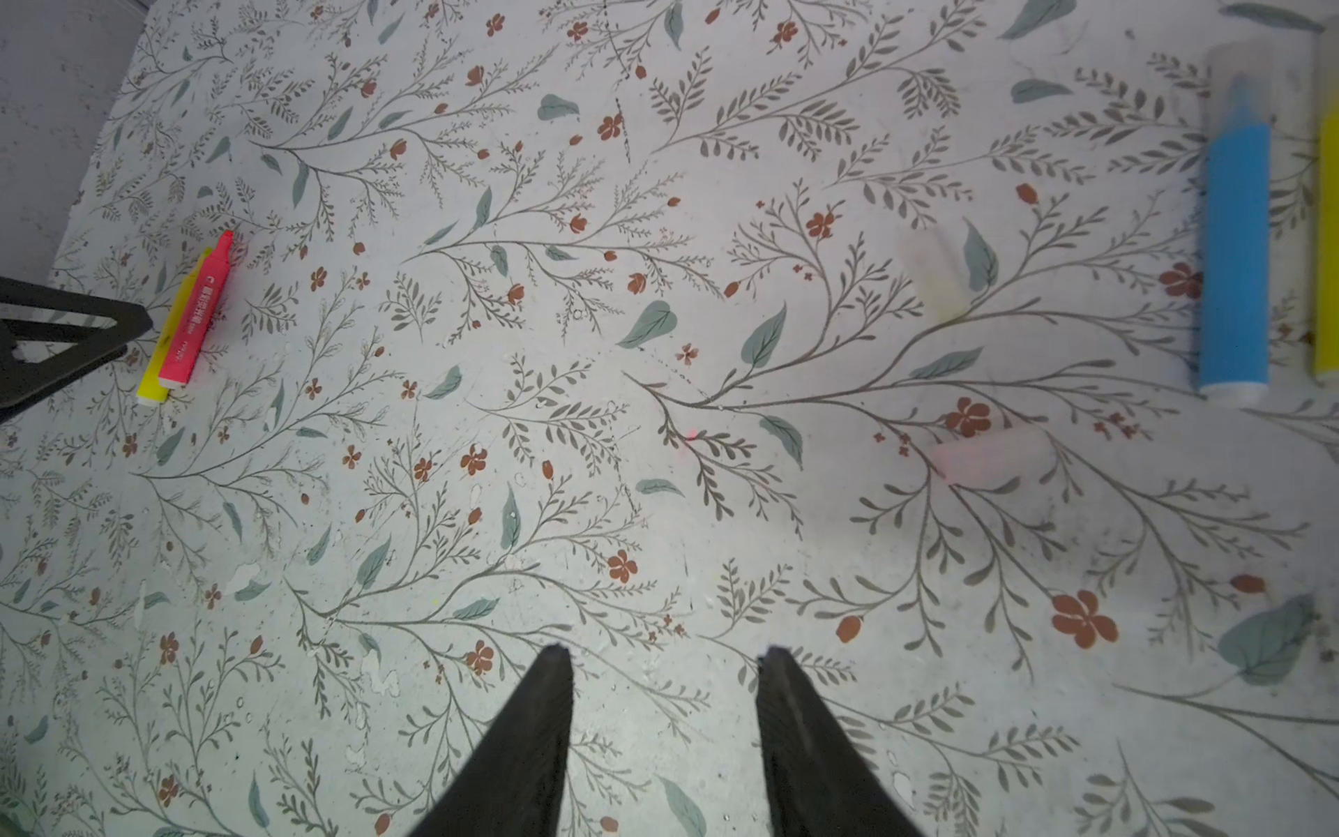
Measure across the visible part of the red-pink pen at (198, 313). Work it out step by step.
True span ≈ 12.2 cm
Opposite edges: (169, 388), (231, 232)
Apparent span = √((231 - 169)² + (388 - 232)²) = 168 px
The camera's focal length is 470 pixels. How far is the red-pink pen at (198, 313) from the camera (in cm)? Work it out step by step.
Distance = focal length · true span / apparent span = 470 · 12.2 / 168 = 34.1 cm
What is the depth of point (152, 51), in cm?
50.0
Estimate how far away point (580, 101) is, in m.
0.29
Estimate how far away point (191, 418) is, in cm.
35.1
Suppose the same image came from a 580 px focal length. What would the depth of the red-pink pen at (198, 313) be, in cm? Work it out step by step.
Distance = focal length · true span / apparent span = 580 · 12.2 / 168 = 42.1 cm
